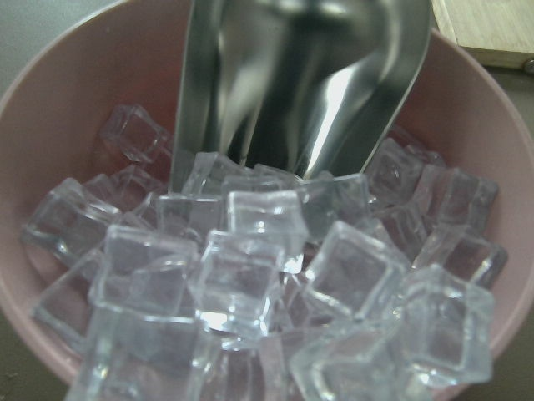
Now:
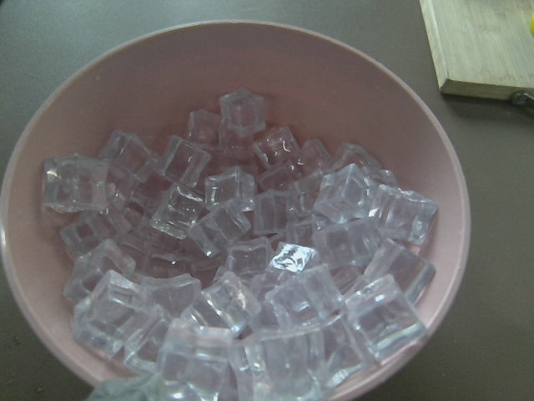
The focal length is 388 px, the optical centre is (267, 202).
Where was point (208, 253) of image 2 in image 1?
moved
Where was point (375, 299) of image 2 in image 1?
moved
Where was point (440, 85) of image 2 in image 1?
hidden
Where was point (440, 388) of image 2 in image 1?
hidden
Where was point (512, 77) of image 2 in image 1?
[524, 43]
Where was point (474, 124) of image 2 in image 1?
hidden
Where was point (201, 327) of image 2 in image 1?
moved
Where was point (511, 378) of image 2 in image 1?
out of view
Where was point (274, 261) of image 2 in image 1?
moved
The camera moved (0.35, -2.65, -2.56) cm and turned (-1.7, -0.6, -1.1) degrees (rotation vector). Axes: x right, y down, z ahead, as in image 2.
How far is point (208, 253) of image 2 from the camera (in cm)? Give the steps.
Match in image 1: it moved, so can't triangulate
Estimated depth ≈ 22.9 cm
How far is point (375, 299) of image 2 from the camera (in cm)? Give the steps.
Match in image 1: it moved, so can't triangulate
Estimated depth ≈ 17.2 cm
